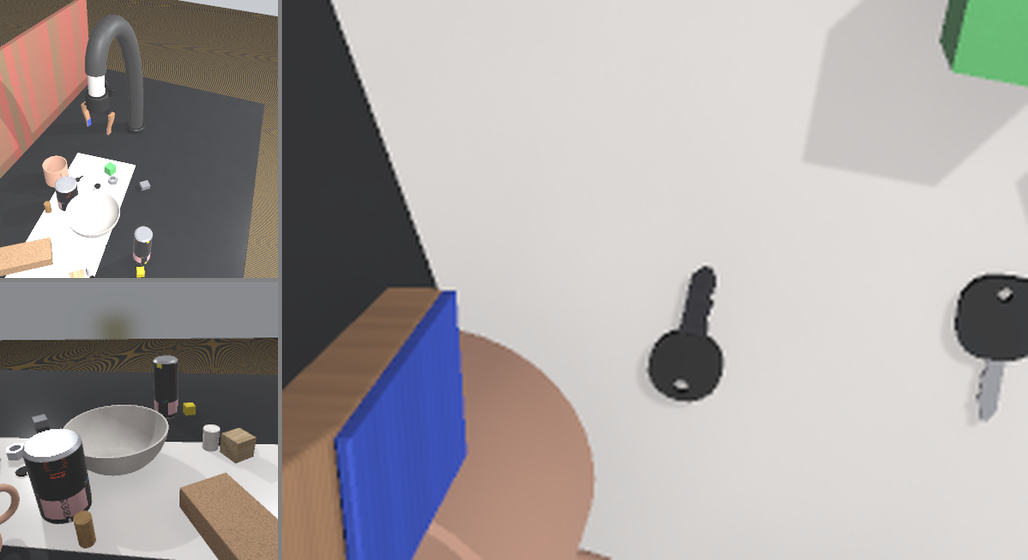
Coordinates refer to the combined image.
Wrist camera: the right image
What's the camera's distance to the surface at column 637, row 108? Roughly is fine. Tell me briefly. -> It's about 33 centimeters away.
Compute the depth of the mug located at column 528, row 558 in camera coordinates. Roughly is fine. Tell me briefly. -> 31 centimeters or so.
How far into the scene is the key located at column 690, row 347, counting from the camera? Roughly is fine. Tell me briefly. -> 35 centimeters from the camera.
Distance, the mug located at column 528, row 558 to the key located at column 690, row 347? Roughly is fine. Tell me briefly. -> I get 7 centimeters.
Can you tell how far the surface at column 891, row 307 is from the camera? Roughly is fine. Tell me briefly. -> Roughly 34 centimeters from the viewpoint.
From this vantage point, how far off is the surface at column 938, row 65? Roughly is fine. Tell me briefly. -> Approximately 32 centimeters.
